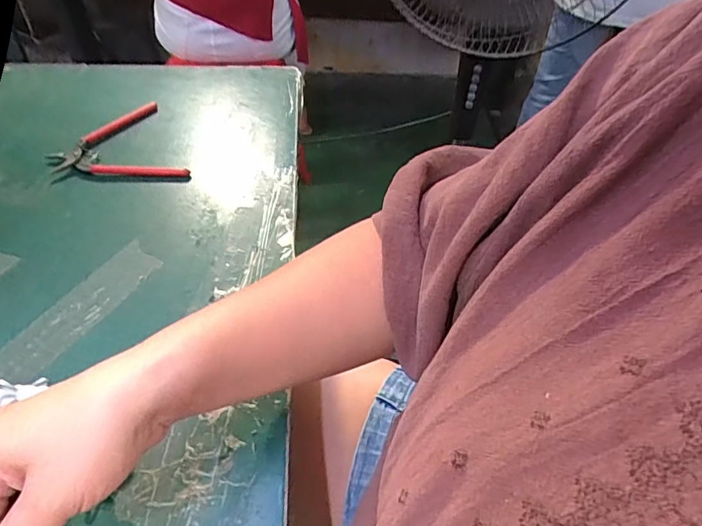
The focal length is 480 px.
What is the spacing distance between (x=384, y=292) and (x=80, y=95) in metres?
0.511

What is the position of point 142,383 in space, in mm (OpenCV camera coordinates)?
(-99, 57, 226)

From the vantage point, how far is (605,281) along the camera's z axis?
0.167m

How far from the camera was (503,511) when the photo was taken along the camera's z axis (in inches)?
6.29

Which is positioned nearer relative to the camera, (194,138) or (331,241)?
(331,241)

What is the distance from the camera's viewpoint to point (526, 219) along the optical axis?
0.685 feet

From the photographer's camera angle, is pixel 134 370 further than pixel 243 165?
No

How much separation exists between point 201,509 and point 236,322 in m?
0.121

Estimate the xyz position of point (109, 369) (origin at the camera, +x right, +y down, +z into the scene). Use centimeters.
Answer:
(-11.8, 5.2, 23.3)

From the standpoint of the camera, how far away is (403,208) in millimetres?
301

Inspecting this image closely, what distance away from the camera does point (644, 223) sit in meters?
0.163

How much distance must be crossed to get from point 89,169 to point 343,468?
0.388 m

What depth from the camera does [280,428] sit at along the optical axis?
0.321 metres

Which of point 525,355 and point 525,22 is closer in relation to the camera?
point 525,355

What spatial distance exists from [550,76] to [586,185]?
1334 millimetres

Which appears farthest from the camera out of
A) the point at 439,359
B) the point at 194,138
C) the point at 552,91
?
the point at 552,91

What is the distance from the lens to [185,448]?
0.306 m

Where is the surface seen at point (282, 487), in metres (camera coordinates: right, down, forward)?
(-0.043, 0.139, 0.295)

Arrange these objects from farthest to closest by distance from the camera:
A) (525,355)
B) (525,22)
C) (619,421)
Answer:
(525,22), (525,355), (619,421)

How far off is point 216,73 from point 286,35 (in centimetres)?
56.4

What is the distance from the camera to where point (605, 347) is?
0.529 ft

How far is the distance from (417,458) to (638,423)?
8.7cm

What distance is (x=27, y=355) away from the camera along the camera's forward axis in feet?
1.137
